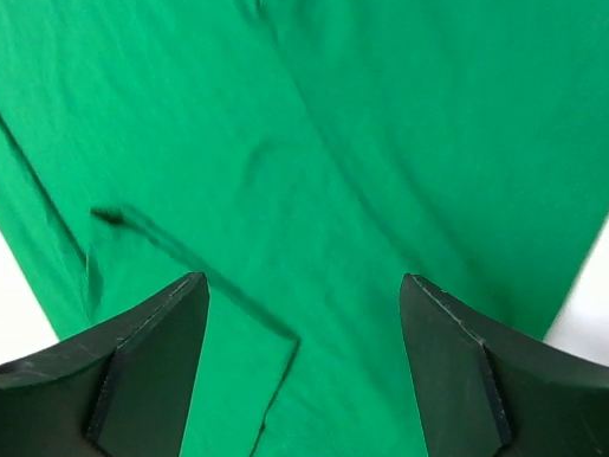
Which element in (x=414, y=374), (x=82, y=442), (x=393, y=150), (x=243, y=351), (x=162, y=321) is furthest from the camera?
(x=243, y=351)

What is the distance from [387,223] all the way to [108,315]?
235 mm

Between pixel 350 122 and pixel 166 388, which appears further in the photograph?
pixel 350 122

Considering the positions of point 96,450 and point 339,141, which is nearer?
point 96,450

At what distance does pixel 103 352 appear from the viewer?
8.4 cm

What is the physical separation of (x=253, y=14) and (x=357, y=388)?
0.19 metres

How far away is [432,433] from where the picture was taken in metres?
0.11

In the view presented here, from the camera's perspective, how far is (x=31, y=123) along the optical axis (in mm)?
380

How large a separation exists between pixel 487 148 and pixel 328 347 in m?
0.12

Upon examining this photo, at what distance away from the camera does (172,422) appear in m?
0.11

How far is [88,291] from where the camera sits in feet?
1.12

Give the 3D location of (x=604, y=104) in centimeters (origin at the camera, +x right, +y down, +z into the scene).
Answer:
(10.3, -4.2, 15.7)

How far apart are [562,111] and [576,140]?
0.01 metres

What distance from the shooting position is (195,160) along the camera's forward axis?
0.28 meters

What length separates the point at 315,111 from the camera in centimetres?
22.3

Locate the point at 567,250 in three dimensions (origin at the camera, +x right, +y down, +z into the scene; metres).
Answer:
(0.097, 0.008, 0.171)

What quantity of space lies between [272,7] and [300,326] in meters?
0.16

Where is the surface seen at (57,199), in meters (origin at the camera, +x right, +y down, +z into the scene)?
(-0.200, -0.023, 0.373)

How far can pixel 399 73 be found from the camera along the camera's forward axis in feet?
0.65

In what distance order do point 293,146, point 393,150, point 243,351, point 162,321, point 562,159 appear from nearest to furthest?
1. point 162,321
2. point 562,159
3. point 393,150
4. point 293,146
5. point 243,351

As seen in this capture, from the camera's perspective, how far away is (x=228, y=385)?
11.04 inches

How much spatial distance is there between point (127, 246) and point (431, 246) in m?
0.21

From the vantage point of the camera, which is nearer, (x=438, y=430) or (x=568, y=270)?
(x=438, y=430)
